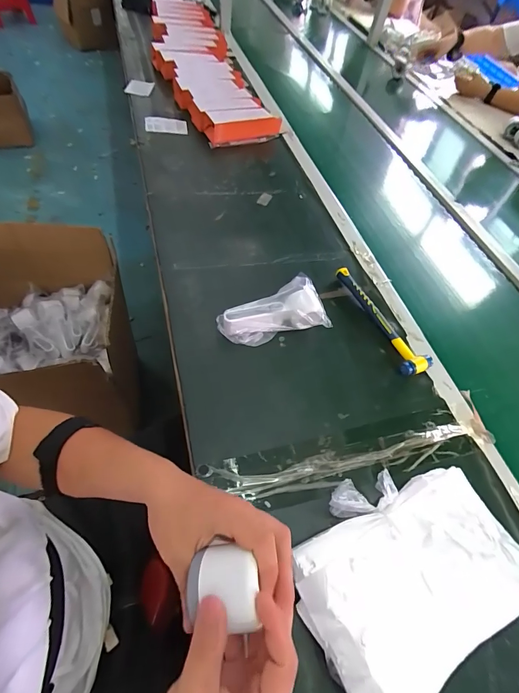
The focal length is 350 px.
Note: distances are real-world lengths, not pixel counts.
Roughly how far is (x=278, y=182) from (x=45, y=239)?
60.4 centimetres

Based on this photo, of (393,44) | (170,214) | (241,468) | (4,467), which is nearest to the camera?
(4,467)

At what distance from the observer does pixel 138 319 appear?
4.987ft

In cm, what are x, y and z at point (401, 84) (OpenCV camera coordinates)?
(57.9, -106.7, 144.3)

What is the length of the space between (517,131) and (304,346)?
1.183 meters

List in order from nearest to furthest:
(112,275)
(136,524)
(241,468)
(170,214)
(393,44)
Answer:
(241,468) → (136,524) → (170,214) → (112,275) → (393,44)

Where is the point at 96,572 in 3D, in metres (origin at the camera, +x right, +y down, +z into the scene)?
(-0.224, 0.309, 0.485)

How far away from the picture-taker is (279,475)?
0.469 metres

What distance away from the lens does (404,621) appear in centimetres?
35.3

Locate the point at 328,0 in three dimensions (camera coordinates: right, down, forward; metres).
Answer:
(0.359, -1.810, 1.856)

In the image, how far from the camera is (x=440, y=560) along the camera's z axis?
1.240ft

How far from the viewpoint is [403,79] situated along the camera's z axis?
4.693ft

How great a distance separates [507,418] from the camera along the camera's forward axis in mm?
583

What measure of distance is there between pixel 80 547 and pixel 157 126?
0.983 meters

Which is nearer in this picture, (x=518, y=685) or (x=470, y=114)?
(x=518, y=685)

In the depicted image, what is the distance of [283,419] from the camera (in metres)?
0.519

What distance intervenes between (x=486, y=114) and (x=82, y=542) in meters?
1.811

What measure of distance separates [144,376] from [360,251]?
2.415 ft

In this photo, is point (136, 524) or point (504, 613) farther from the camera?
point (136, 524)

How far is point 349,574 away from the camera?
1.213 ft

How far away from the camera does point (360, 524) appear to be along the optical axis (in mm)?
403

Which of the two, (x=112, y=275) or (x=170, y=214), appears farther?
(x=112, y=275)

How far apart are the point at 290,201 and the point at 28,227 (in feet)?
2.142
